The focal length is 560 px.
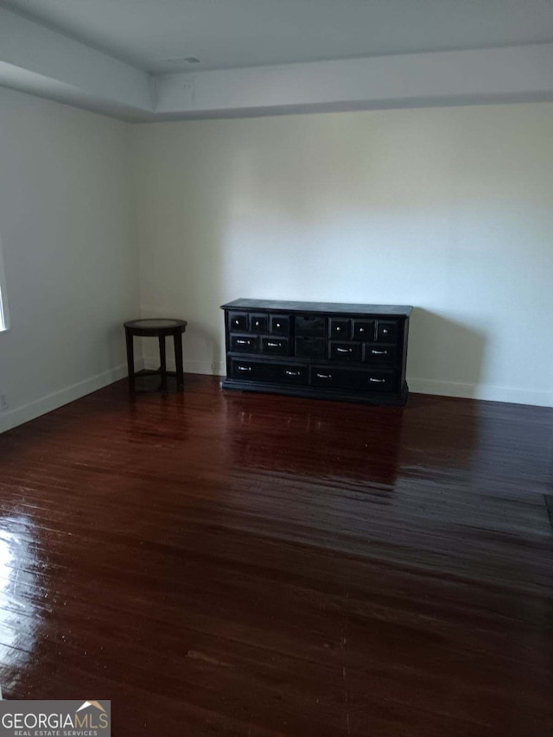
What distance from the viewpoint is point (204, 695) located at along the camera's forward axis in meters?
1.84

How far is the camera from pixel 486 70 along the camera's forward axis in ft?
12.8

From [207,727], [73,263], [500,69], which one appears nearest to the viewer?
[207,727]

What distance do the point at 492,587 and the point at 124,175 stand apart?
4.63 metres

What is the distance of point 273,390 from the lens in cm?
495

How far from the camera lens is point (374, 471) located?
347cm

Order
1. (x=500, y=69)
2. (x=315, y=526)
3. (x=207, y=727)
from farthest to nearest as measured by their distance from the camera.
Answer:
1. (x=500, y=69)
2. (x=315, y=526)
3. (x=207, y=727)

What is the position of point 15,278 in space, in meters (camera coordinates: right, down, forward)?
(-1.88, -0.64, 4.01)

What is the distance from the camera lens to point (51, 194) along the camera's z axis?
430 centimetres

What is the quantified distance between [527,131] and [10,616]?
4608 millimetres

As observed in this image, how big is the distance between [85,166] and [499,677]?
4.58m

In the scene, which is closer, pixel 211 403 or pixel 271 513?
pixel 271 513

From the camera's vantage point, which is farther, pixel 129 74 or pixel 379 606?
pixel 129 74

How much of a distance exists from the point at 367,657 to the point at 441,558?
0.74m

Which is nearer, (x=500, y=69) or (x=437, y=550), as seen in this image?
(x=437, y=550)

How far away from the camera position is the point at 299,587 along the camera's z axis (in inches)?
93.6

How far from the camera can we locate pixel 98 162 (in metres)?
4.86

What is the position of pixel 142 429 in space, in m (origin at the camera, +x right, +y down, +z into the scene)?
(-0.99, 0.45, 4.13)

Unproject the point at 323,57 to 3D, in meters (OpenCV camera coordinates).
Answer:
(0.35, -2.28, 4.10)

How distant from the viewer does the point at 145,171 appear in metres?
5.36

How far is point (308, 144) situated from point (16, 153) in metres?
2.33

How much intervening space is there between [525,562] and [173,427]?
2.56m

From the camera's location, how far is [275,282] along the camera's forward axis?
5203 millimetres
